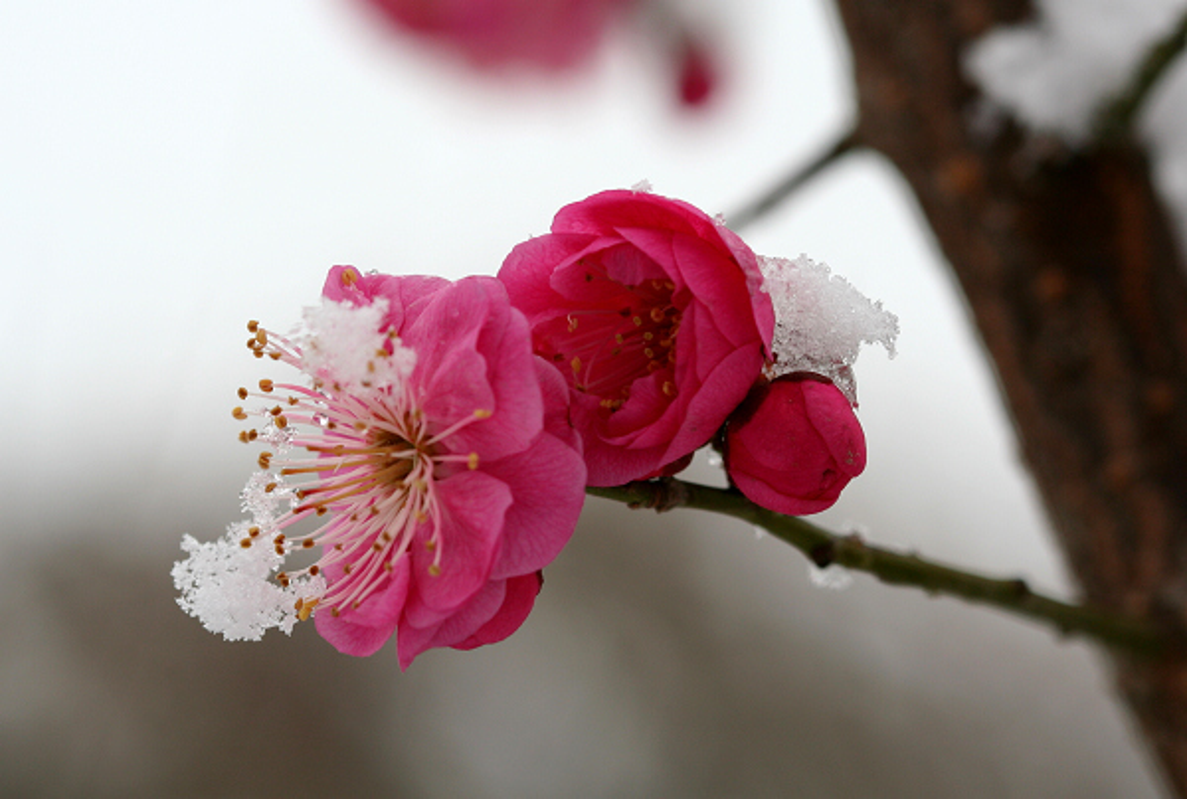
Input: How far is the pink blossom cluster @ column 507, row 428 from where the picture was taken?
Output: I'd estimate 0.069 m.
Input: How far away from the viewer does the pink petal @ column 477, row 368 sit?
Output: It's 0.068 m away.
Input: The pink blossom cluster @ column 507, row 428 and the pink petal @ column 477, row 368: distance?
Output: Roughly 0.004 m in a straight line.
